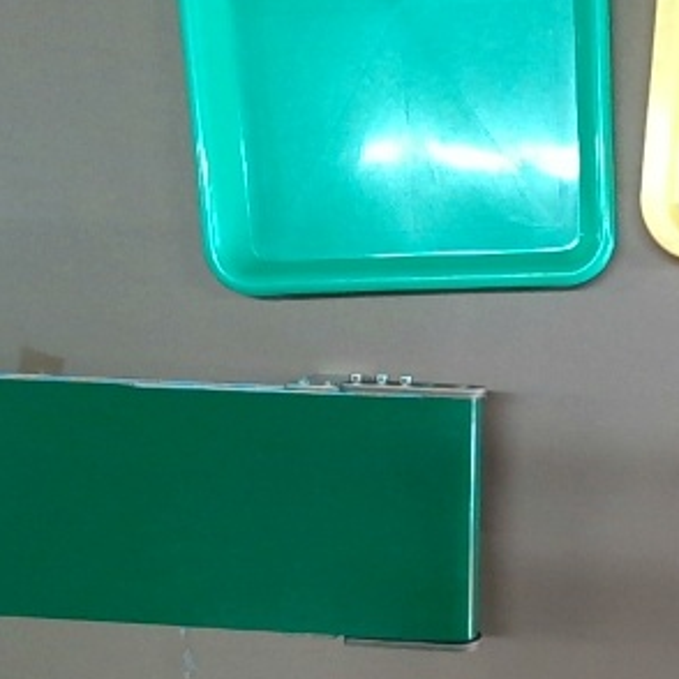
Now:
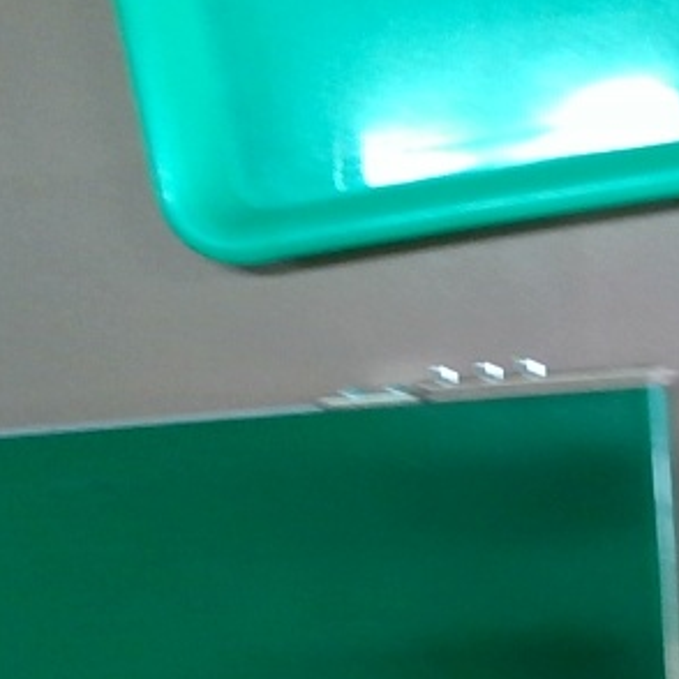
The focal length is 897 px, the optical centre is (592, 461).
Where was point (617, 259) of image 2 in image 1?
[476, 317]
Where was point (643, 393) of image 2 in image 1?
[469, 402]
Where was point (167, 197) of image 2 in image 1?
[210, 248]
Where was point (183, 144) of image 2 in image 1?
[222, 221]
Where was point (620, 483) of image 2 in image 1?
[448, 451]
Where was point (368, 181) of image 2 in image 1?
[332, 253]
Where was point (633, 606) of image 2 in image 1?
[450, 520]
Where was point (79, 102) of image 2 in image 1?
[161, 184]
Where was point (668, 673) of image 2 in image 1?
[467, 561]
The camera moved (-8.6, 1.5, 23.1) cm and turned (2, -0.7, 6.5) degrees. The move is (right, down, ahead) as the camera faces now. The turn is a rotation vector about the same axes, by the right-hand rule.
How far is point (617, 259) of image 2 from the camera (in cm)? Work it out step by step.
Match in image 1: (476, 317)
Lens distortion: small
Corrected for the turn = (476, 317) rotated by (-2, 0.7, -6.5) degrees = (474, 362)
Parallax in x = 474 - 617 = -143 px
Pixels from centre = 474 - 592 = -118 px
Depth = (focal length * move right - pixels from centre * move ahead) / parallax = (897 * (-8.6) - (-118) * 23.1) / (-143) = (-7714.2 - (-2725.8)) / (-143) = -4988.4 / (-143) = 34.9 cm
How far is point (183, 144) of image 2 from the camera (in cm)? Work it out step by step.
Match in image 1: (222, 221)
Lens distortion: small
Corrected for the turn = (222, 221) rotated by (-2, 0.7, -6.5) degrees = (215, 297)
Parallax in y = 297 - 144 = 153 px
Pixels from centre = 297 - 461 = -164 px
Depth = (focal length * move down - pixels from centre * move ahead) / parallax = (897 * 1.5 - (-164) * 23.1) / 153 = (1345.5 - (-3788.4)) / 153 = 5133.9 / 153 = 33.6 cm
